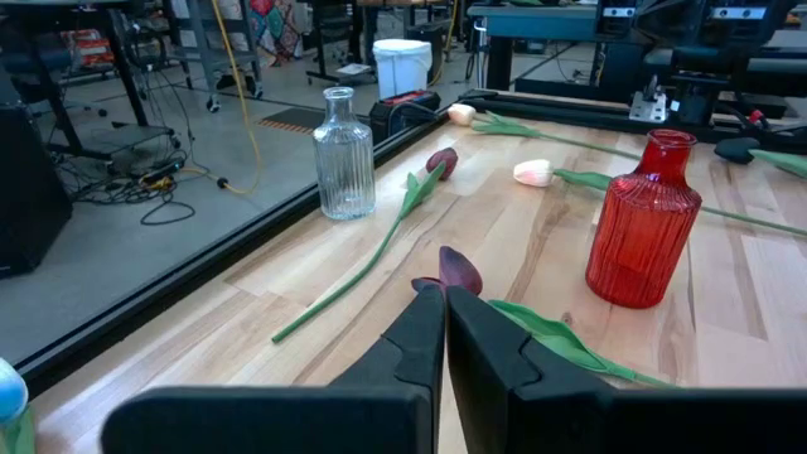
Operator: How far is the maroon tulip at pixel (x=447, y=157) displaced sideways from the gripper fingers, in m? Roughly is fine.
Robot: right by 0.04
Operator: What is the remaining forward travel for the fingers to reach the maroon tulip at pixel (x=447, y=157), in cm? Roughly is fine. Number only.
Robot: 41
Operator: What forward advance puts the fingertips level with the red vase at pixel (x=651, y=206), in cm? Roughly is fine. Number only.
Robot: 17
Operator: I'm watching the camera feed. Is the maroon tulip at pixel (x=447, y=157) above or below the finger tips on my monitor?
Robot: above
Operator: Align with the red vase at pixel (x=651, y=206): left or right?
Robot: right
